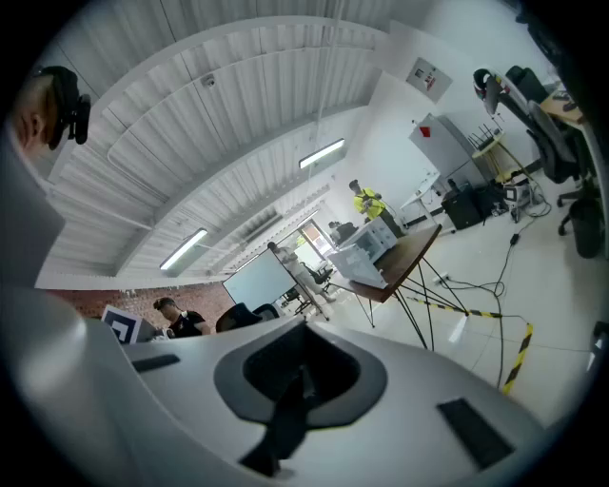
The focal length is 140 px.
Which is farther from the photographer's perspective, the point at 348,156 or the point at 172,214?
the point at 348,156

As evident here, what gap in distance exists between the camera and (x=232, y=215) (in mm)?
3155

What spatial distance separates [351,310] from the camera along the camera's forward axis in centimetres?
212.2

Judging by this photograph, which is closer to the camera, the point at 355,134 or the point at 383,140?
the point at 383,140

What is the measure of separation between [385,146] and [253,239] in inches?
170.63

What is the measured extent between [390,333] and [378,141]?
3650 millimetres

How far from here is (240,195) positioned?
275.7 centimetres

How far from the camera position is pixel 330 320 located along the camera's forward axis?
7.599 ft

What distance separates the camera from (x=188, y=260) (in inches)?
120.47

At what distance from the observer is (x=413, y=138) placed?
1.585m

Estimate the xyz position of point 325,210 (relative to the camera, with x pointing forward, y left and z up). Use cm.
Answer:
(518.3, -79.3, 113.4)

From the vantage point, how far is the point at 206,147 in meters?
1.439

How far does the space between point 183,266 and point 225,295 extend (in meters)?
2.062

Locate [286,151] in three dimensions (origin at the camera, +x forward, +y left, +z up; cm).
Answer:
(255.8, 34.4, 177.4)

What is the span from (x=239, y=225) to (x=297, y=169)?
6.522ft

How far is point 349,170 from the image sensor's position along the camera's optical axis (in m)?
4.124

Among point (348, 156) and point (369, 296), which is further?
point (348, 156)

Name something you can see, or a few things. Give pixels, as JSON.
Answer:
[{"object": "microwave", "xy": [367, 249]}]
